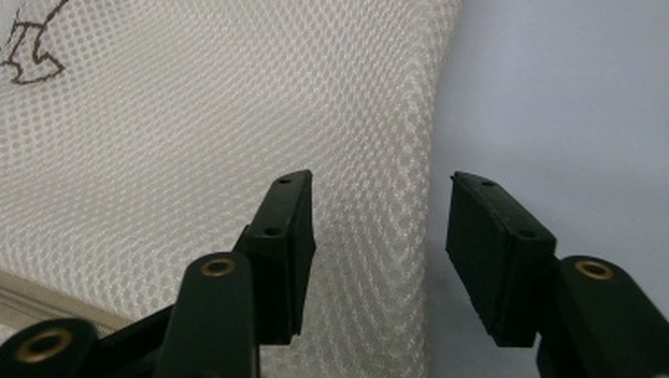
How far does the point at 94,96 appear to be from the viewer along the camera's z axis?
0.573 ft

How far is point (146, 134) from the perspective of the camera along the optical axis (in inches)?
6.42

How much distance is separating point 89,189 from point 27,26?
98 millimetres

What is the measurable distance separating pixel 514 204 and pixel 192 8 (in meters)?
0.17

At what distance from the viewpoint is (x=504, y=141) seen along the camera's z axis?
13.6 centimetres

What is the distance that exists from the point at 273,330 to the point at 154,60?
15.0 cm

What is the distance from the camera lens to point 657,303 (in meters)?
0.11

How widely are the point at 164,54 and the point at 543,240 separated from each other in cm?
17.3

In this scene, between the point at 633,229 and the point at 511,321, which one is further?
the point at 633,229

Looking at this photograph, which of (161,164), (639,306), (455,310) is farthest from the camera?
(161,164)

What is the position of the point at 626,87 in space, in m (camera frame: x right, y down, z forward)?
(0.106, -0.037, 0.138)

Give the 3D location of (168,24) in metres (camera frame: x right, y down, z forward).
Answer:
(-0.077, -0.077, 0.183)

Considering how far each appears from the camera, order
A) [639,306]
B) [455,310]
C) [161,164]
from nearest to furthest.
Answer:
[639,306]
[455,310]
[161,164]

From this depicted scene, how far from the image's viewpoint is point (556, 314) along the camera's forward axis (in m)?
0.07

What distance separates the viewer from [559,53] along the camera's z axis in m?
0.15

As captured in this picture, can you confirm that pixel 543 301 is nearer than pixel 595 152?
Yes

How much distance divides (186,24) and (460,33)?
123 mm

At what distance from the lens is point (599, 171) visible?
127 millimetres

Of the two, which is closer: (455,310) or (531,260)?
(531,260)

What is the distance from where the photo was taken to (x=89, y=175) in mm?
159

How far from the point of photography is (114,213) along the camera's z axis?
0.15 metres

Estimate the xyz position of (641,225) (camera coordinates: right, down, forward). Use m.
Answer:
(0.095, 0.011, 0.118)

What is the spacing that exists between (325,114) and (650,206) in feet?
0.37
